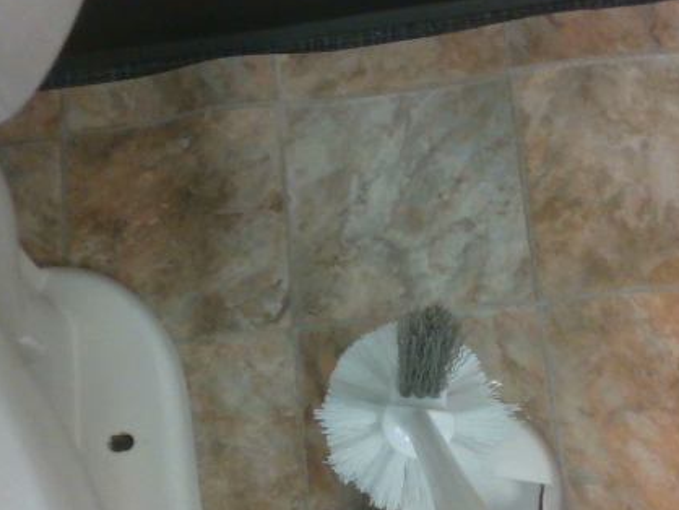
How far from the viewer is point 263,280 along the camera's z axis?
798 millimetres

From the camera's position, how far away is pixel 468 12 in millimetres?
835

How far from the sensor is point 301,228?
80.6 centimetres

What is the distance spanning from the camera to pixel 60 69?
2.837 ft

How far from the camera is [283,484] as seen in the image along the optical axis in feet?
2.475

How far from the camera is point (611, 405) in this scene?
747 millimetres

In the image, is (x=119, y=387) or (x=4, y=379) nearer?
(x=4, y=379)

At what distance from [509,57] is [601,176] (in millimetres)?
125

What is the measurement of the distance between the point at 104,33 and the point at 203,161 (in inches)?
5.76

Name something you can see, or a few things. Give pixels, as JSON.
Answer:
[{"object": "small white brush holder", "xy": [536, 486]}]

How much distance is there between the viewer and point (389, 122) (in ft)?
2.692

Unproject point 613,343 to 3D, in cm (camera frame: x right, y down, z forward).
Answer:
(20.6, 6.7, 75.8)

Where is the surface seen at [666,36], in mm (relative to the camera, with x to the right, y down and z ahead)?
(264, -177, 816)

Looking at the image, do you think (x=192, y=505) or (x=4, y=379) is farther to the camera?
(x=192, y=505)

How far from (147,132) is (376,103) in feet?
0.647

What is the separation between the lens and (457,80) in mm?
823

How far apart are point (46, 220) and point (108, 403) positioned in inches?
6.87

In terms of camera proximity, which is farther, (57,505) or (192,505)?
(192,505)
